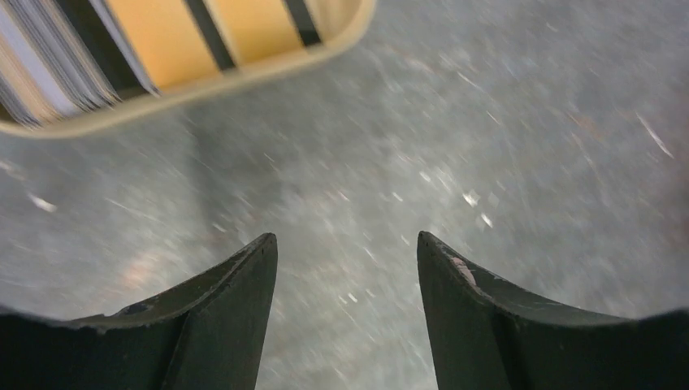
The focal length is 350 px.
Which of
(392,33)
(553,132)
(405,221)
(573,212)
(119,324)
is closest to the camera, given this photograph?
(119,324)

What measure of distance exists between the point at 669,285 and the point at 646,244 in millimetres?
73

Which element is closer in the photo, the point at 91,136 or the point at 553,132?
the point at 91,136

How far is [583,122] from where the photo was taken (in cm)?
30.8

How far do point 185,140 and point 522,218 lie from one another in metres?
0.262

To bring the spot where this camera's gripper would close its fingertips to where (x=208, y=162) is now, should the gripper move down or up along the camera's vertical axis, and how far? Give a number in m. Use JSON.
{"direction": "up", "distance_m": 0.038}

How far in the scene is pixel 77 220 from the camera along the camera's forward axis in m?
0.182

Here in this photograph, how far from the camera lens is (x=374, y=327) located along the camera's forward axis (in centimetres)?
25.6

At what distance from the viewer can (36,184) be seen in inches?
6.84

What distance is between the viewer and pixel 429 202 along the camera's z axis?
0.852 feet

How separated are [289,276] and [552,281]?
244mm

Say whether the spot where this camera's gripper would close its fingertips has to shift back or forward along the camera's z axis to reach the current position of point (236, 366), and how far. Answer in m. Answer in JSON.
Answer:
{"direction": "back", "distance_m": 0.054}

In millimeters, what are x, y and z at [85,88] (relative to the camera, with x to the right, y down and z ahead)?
(-106, -43, 139)

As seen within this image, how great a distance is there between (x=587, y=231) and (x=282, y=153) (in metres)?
0.295

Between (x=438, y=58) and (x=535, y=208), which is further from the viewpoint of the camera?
(x=535, y=208)

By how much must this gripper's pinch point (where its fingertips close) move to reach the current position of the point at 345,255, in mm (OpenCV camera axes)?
(-1, 22, 91)

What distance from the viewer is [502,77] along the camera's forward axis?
0.270 meters

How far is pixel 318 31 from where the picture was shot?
0.691 feet

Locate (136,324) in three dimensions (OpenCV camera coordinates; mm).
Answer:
(-36, 21, 58)

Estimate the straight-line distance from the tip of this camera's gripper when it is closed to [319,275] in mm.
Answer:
94

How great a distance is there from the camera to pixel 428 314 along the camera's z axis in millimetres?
127

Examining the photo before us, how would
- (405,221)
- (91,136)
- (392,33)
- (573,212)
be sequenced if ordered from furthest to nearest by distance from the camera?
(573,212) > (405,221) > (392,33) > (91,136)

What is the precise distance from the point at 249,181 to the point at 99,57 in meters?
0.094

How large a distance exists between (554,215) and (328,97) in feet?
0.747

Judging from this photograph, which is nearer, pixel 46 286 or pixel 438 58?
pixel 46 286

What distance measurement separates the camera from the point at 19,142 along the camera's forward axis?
0.169 meters

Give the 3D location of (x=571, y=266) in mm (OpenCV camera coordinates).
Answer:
(207, 65, 326)
